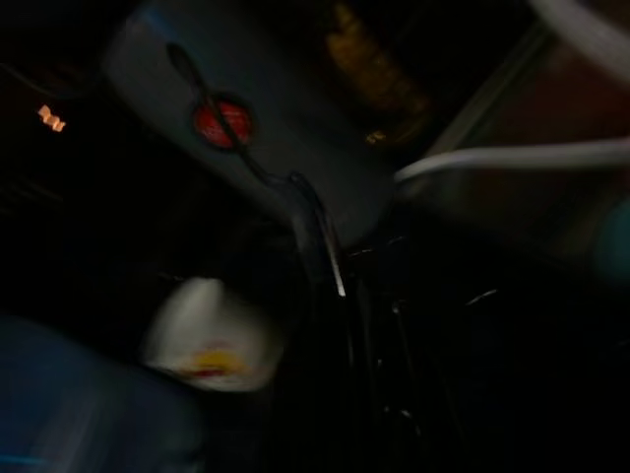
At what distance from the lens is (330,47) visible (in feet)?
1.17

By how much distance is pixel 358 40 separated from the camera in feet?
1.18

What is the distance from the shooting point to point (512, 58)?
1.331 ft

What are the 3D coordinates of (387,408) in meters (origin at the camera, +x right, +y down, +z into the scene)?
(0.013, 0.031, 0.072)

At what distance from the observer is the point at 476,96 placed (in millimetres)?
412

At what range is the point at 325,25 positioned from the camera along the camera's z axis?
0.35m

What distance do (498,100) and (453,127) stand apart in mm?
51

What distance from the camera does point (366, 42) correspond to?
36.4 centimetres

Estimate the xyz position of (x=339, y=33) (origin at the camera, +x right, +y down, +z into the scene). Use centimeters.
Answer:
(1.9, -17.8, 35.2)

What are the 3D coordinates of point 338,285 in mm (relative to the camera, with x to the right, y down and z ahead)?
(5, 12, 98)

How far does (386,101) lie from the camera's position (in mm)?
396

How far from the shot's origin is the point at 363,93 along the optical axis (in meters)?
0.39

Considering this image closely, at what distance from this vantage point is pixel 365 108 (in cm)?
39.7
